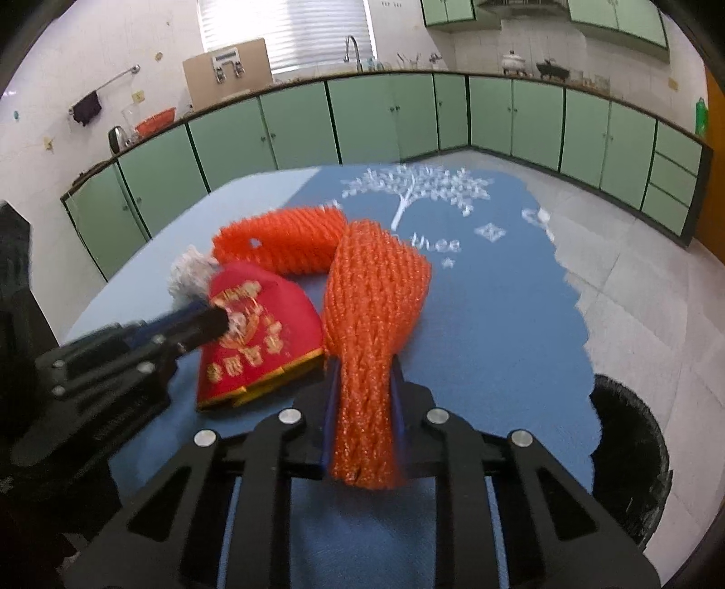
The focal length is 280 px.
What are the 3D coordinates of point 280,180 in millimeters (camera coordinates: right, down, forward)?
(-149, -207, 449)

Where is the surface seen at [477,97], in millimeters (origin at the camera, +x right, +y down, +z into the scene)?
(979, -1716, 1790)

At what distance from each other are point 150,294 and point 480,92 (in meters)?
2.590

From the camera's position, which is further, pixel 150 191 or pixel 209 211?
pixel 150 191

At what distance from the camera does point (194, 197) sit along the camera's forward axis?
1.301 meters

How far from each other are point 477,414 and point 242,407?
0.133 m

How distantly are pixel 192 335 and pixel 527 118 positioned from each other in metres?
2.402

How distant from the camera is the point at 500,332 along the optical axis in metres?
0.161

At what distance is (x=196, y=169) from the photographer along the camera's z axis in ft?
4.009

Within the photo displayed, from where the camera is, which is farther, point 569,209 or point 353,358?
point 569,209

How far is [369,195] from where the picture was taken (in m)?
0.335

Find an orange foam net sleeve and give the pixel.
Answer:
[372,308]

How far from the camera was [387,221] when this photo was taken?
0.278 m

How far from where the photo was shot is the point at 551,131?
4.688 ft

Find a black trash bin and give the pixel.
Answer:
(635, 458)

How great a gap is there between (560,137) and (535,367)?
218.4cm

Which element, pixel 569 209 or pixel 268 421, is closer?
pixel 268 421

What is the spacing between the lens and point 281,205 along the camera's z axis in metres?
0.361

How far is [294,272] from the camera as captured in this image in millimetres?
221
